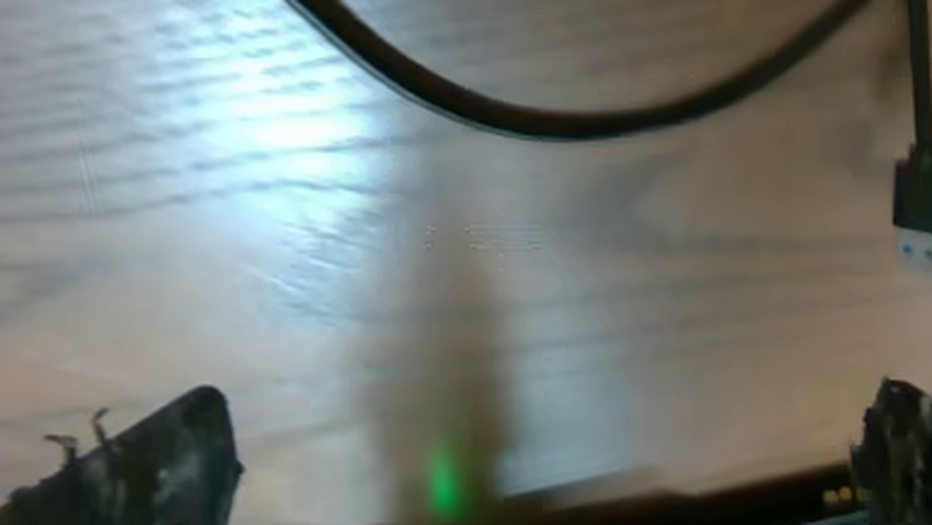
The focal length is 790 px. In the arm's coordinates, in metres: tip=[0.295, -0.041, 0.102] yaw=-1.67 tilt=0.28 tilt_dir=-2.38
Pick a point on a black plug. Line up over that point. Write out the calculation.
Black plug: pixel (925, 175)
Going straight down, the gripper lands at: (432, 49)
Offset right in the image ≈ 0.140 m
Offset up in the image ≈ -0.048 m
Image right, in the arm's axes = (cos(yaw), sin(yaw)) = (cos(-1.67), sin(-1.67)) = (-0.099, -0.995)
Image up, in the arm's axes = (-sin(yaw), cos(yaw)) = (0.995, -0.099)
Move = offset right × image right + offset up × image up = 0.140 × (-0.099, -0.995) + (-0.048) × (0.995, -0.099) = (-0.062, -0.135) m
Goal = tip + move = (0.295, -0.041) + (-0.062, -0.135) = (0.233, -0.176) m
Length of the move = √((-0.062)² + (-0.135)²) = 0.149 m
Lined up already (within 0.02 m)? 0.149 ≥ 0.02, so no
